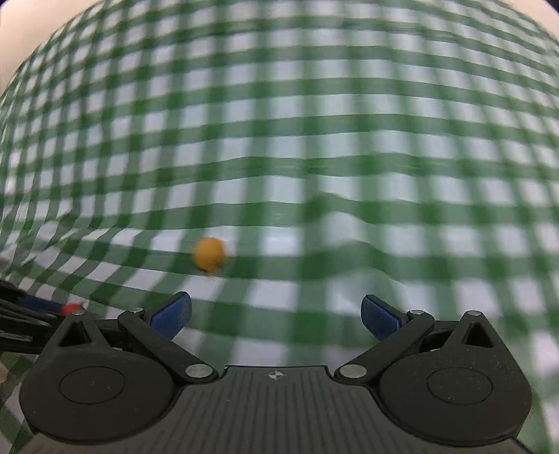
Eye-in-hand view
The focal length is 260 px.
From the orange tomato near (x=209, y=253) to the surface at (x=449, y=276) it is 20.0 centimeters.
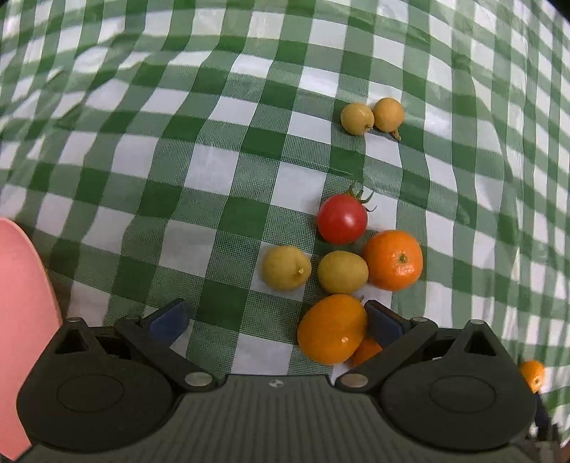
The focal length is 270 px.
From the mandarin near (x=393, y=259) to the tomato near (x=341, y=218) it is 3.9 centimeters.
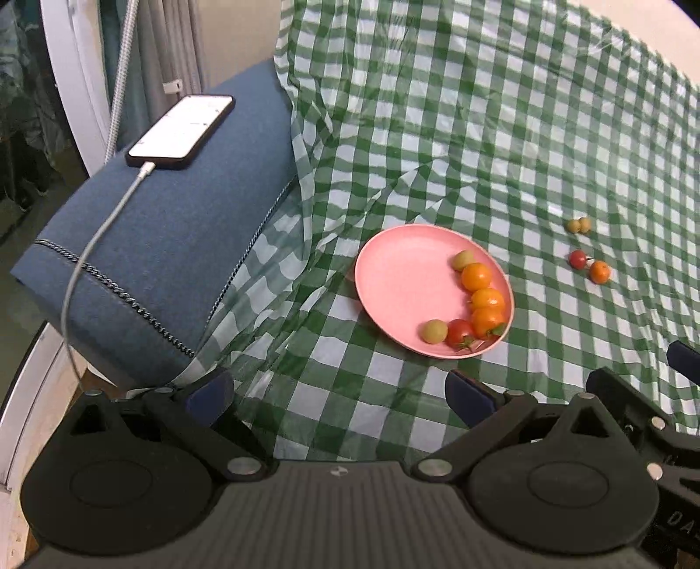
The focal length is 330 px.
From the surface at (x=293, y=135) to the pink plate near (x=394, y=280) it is 23.6 centimeters.
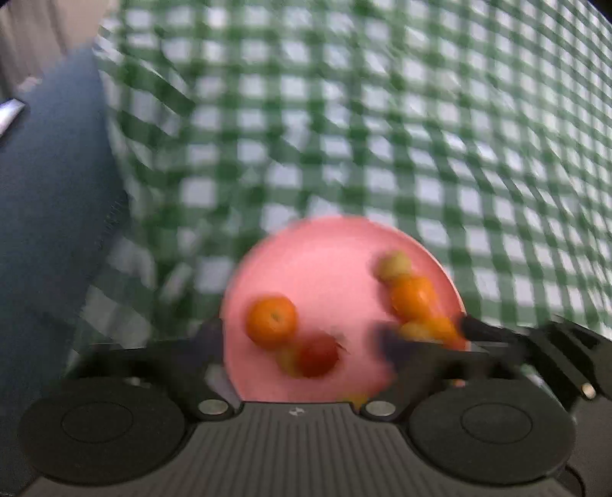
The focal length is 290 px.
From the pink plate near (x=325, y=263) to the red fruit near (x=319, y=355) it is 8.3 centimeters.
